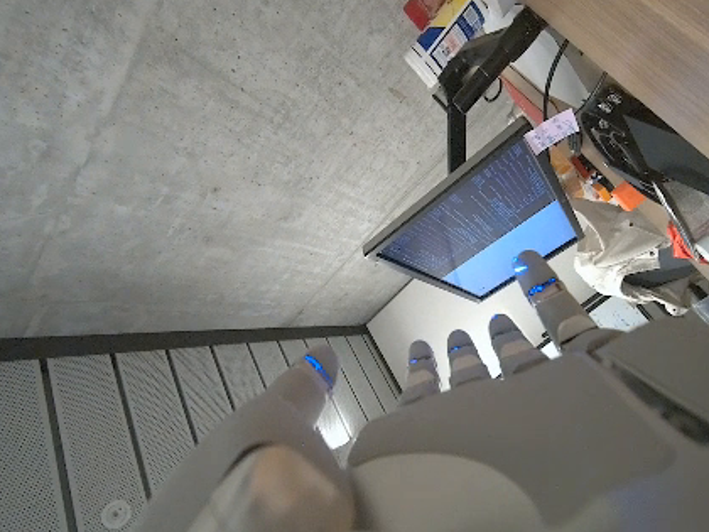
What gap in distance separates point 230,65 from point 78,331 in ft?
3.366

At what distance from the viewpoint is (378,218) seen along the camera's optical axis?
182.0cm

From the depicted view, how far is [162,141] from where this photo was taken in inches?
41.36

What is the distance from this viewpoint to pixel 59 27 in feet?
2.630

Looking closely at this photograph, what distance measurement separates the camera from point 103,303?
4.466 ft

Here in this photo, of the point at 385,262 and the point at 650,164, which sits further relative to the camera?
the point at 385,262

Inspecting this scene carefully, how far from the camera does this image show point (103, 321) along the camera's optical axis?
1.423m

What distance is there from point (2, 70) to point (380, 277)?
1.752m

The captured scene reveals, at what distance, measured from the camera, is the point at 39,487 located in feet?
3.537

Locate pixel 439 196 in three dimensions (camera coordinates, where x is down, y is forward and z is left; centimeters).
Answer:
(-11.4, 67.2, -15.8)

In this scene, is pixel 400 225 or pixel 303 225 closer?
pixel 400 225

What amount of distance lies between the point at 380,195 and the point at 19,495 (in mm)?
1458

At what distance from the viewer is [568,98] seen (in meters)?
0.882

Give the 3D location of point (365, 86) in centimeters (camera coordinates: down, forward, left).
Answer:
(-52.4, 123.1, -4.3)

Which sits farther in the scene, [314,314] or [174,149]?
[314,314]

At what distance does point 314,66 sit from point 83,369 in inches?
46.64

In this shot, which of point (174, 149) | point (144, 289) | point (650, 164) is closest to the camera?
point (650, 164)

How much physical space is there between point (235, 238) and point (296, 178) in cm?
31.2

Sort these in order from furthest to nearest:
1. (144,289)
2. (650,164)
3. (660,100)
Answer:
(144,289), (650,164), (660,100)

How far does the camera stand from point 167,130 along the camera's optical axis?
1.037 m

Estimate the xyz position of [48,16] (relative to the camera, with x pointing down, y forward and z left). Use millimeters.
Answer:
(-427, 783, 566)

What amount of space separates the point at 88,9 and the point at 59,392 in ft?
3.372

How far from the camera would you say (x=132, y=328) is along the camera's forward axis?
1525mm
